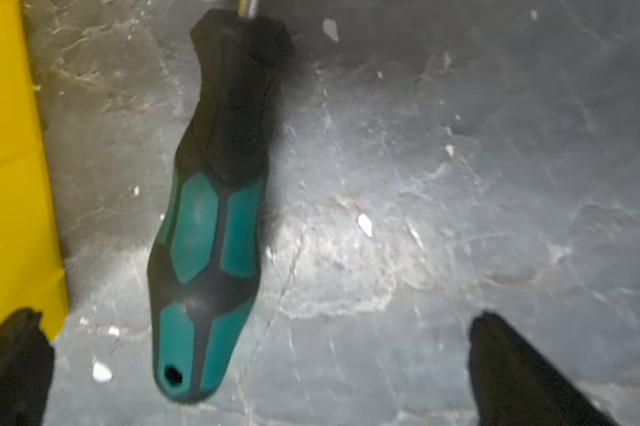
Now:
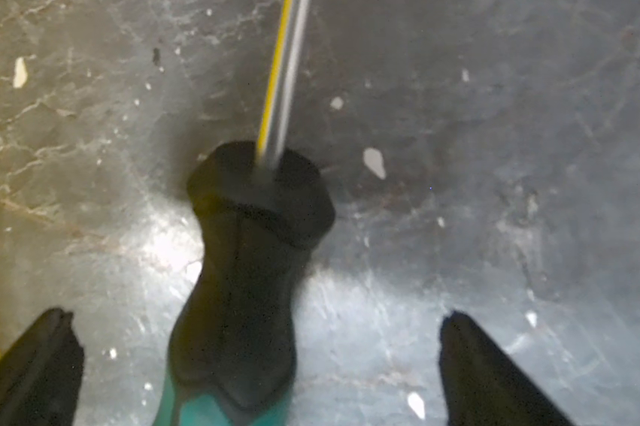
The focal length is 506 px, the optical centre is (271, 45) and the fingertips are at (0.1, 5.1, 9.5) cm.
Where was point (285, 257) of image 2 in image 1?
[258, 73]
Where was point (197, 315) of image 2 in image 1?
[195, 125]
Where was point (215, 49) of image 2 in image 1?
out of view
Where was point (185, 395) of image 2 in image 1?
[185, 176]
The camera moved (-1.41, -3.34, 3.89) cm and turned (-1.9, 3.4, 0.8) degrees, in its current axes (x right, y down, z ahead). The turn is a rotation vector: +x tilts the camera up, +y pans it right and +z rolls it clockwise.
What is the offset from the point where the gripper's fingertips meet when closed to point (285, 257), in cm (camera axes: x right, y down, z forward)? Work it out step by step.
Same point in image 1: (258, 73)
Lens distortion: small
Without the rotation = (258, 73) rotated by (1.9, -3.4, -0.8) degrees = (228, 57)
Parallax in y = 57 - 257 = -200 px
Pixels from centre = 57 - 45 = 12 px
Depth = (focal length × move down - pixels from centre × move ahead) / parallax = (506 × (-3.34) - 12 × 3.89) / (-200) = (-1690.04 - 46.68) / (-200) = -1736.72 / (-200) = 8.7 cm
Right of the camera ≈ 0.2 cm
Down from the camera ≈ 3.4 cm
Offset = (right, down, depth) - fingertips = (0.2, 3.4, 8.7) - (0.1, 5.1, 9.5) = (0.1, -1.7, -0.8) cm
Would the fingertips close on that exact spot? no
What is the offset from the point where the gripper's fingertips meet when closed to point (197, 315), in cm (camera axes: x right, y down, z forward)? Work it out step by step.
Same point in image 1: (195, 125)
Lens distortion: small
Without the rotation = (195, 125) rotated by (1.9, -3.4, -0.8) degrees = (165, 110)
Parallax in y = 110 - 315 = -205 px
Pixels from centre = 110 - 45 = 65 px
Depth = (focal length × move down - pixels from centre × move ahead) / parallax = (506 × (-3.34) - 65 × 3.89) / (-205) = (-1690.04 - 252.85) / (-205) = -1942.89 / (-205) = 9.5 cm
Right of the camera ≈ -1.4 cm
Down from the camera ≈ 4.7 cm
Offset = (right, down, depth) - fingertips = (-1.4, 4.7, 9.5) - (0.1, 5.1, 9.5) = (-1.5, -0.4, 0.0) cm
Would the fingertips close on that exact spot? yes
